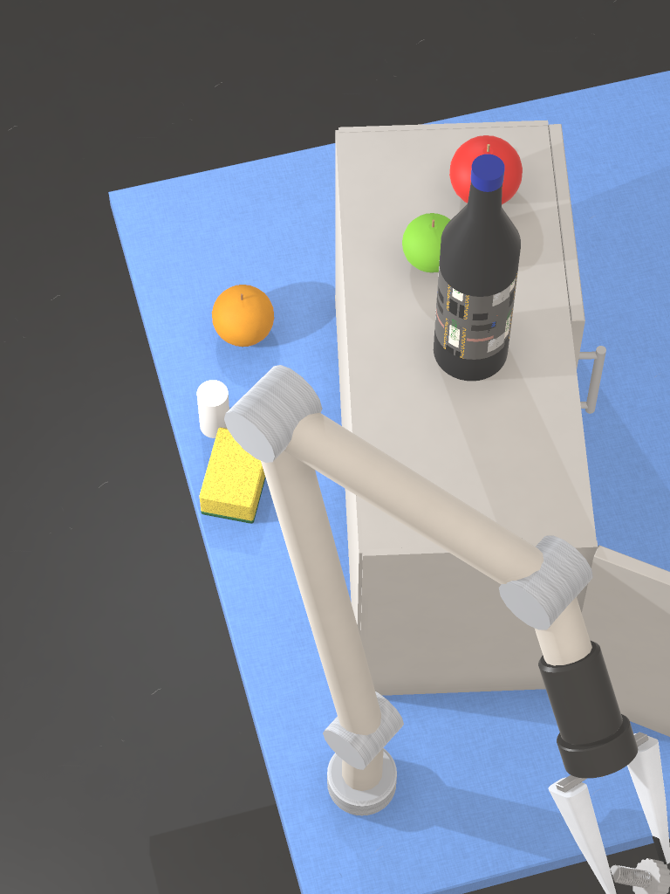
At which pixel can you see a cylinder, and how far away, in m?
(212, 407), 2.553 m

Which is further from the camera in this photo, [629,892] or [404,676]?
[629,892]

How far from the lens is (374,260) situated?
7.685 feet

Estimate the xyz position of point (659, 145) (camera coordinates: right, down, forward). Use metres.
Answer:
(0.410, -0.381, 2.833)

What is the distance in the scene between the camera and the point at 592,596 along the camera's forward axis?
2233 mm

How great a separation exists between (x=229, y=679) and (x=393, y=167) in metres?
1.18

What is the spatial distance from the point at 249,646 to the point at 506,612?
0.34 m

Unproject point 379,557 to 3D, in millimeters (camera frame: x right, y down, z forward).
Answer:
(43, 107, 2168)

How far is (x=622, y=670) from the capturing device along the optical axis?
2.34 metres

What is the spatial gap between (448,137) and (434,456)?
40.0cm

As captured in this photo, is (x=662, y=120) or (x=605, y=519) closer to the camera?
(x=605, y=519)

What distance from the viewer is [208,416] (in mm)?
2571

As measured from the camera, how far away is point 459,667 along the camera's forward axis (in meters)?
2.39

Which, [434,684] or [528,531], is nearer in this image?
[528,531]

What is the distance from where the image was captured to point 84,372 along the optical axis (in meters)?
3.64

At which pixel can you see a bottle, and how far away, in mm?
(477, 279), 2114 mm

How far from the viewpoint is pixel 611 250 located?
9.022ft

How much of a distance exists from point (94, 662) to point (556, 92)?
1.33 metres

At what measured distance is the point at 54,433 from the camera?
11.743 feet
